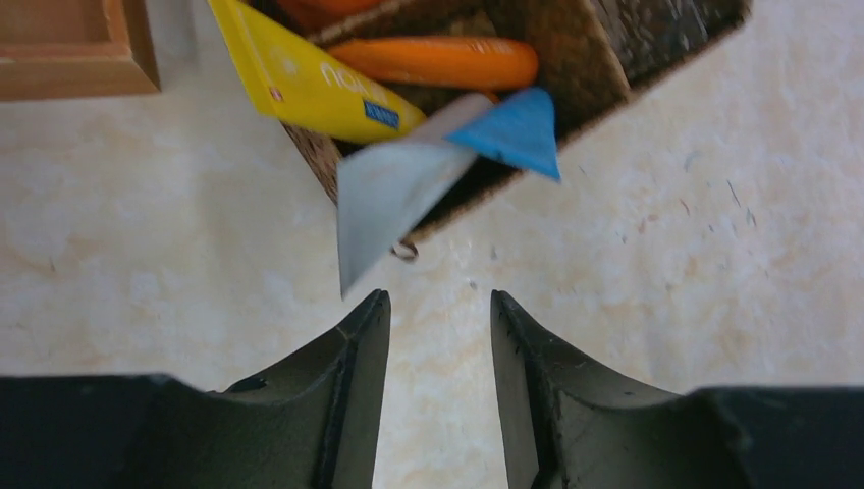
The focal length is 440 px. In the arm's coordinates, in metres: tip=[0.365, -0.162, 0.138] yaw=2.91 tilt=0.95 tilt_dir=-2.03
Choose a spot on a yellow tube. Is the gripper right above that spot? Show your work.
Yellow tube: at (307, 91)
Where the gripper would land: (377, 286)
Offset right in the picture ≈ -0.043 m
Offset up in the picture ≈ 0.071 m
Picture right, in the arm's axes = (cos(yaw), sin(yaw)) = (cos(2.91), sin(2.91)) = (-0.973, 0.230)
Picture up, in the arm's axes = (-sin(yaw), cos(yaw)) = (-0.230, -0.973)
Move = offset right × picture right + offset up × picture up = -0.043 × (-0.973, 0.230) + 0.071 × (-0.230, -0.973) = (0.026, -0.079) m
New position = tip + move = (0.365, -0.162) + (0.026, -0.079) = (0.391, -0.241) m
Distance to move = √(0.026² + (-0.079)²) = 0.083 m
Lined up (within 0.02 m)? 0.083 ≥ 0.02, so no
